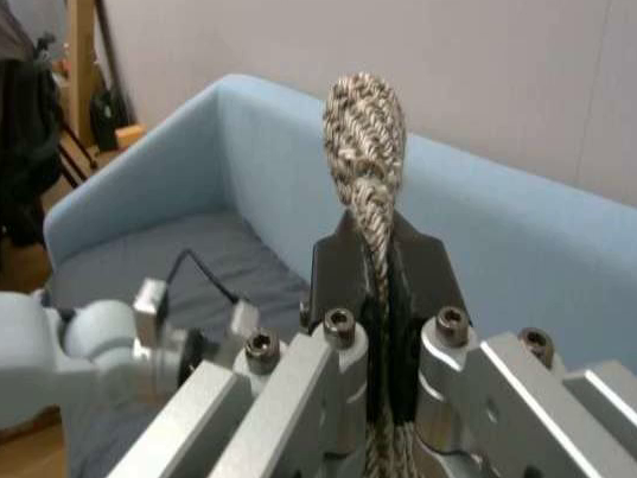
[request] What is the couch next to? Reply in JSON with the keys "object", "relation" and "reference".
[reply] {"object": "couch", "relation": "next to", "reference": "wall"}
[request] Which one is farther, camera-wise: the point at (465, 265) or the point at (602, 265)?
[reply] the point at (465, 265)
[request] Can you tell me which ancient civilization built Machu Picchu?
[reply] Machu Picchu was built by the Inca in the 15th century.
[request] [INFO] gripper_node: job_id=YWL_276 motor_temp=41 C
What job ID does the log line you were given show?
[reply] The job ID in the log line is YWL_276.
[request] What is the distance between the camera and the knit located at (367, 155)?
[reply] roughly 12 centimeters
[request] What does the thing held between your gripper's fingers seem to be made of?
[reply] Knitted or braided yarn
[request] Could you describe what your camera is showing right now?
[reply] My gripper is holding up a piece of mottled knit or braided material in front of a couch, with part of another robot arm at the left.
[request] quick q: the point at (21, 151) farther from cam than the point at (123, 180)?
[reply] yes
